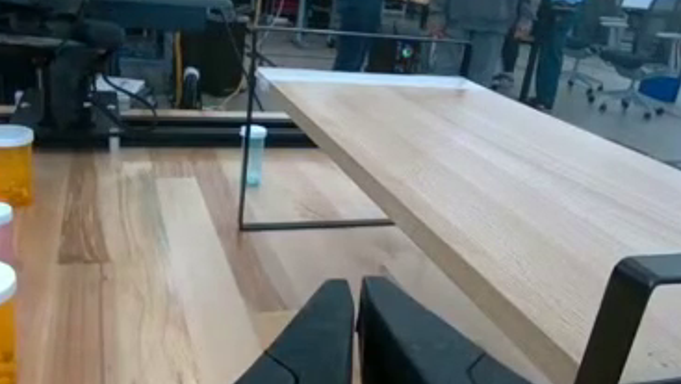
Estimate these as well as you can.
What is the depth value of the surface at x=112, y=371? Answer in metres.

0.343 metres

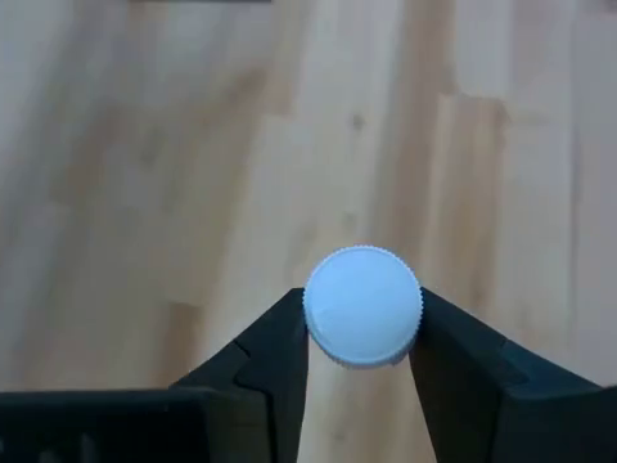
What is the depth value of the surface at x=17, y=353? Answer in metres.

0.292 metres

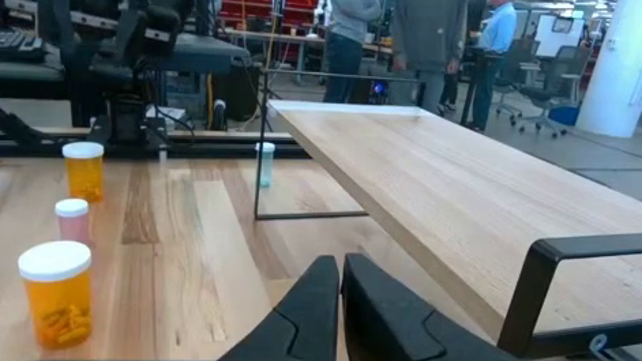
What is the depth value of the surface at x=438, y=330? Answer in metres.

0.067 metres

